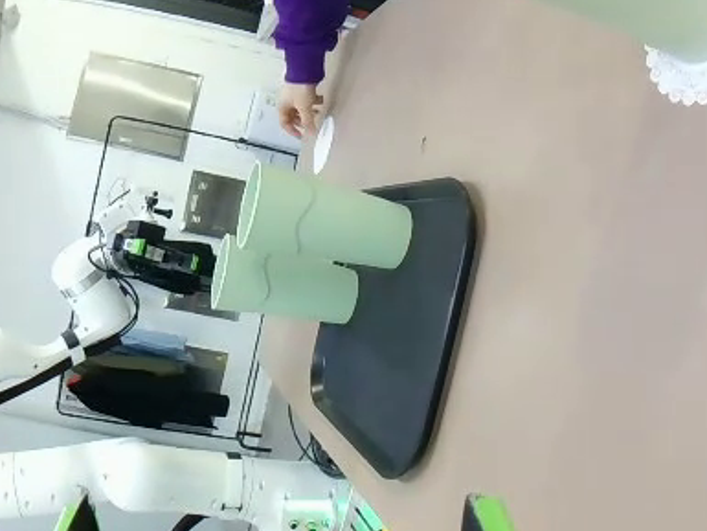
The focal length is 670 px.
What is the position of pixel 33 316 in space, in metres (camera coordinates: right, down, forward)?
(-2.079, 0.310, 4.000)

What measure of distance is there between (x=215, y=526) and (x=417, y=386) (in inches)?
166.24

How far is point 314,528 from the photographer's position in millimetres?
1015

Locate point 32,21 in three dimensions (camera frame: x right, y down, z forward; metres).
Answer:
(-2.143, -1.736, 4.012)

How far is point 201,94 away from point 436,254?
4.05m

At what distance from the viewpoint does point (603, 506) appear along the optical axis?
326 millimetres

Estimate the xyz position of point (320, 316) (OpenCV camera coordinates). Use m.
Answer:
(-0.037, 0.058, 0.759)

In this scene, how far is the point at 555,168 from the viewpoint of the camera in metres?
0.44

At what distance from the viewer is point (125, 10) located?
418.6 cm

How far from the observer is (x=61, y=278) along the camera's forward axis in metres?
1.11

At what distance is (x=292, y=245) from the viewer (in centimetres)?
61.8

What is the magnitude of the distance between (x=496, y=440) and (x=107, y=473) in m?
0.71

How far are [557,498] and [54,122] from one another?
4.37 meters

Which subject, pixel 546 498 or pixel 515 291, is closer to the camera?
pixel 546 498

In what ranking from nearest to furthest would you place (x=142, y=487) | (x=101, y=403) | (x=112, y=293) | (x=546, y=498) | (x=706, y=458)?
(x=706, y=458), (x=546, y=498), (x=142, y=487), (x=112, y=293), (x=101, y=403)

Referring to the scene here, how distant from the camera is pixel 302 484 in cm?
103.3

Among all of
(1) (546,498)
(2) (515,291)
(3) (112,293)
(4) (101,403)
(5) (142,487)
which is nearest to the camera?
(1) (546,498)

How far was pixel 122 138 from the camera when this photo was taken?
13.663ft

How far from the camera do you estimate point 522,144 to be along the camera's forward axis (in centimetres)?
48.9

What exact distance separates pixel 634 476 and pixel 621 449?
0.02 meters

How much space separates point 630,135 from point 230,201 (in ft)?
13.43

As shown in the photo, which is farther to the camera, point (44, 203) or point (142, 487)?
point (44, 203)

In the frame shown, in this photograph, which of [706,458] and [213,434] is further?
[213,434]
